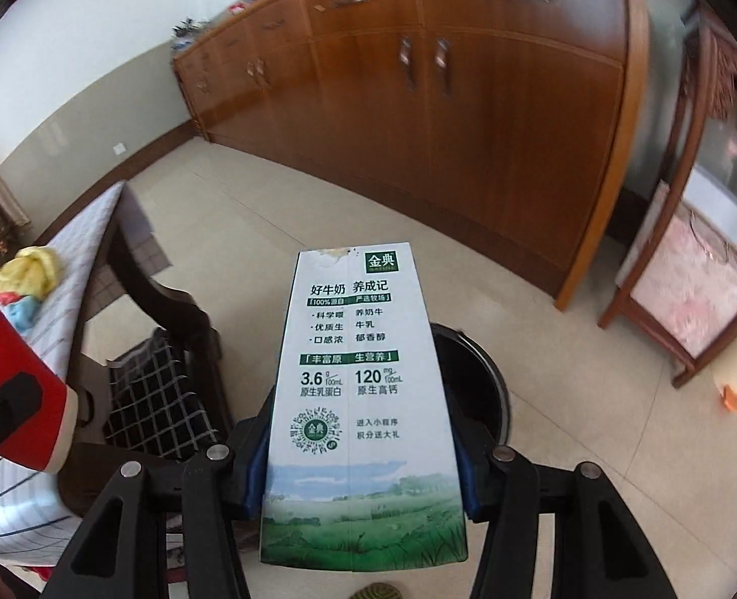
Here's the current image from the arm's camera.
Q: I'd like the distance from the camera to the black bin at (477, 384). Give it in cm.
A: 37.6 centimeters
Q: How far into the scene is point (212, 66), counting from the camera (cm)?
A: 107.6 centimeters
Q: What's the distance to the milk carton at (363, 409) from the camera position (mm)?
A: 88 millimeters
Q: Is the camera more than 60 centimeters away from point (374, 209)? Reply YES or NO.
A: YES
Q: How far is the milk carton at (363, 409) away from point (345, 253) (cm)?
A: 7.7 centimeters
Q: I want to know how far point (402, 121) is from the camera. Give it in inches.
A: 26.1 inches
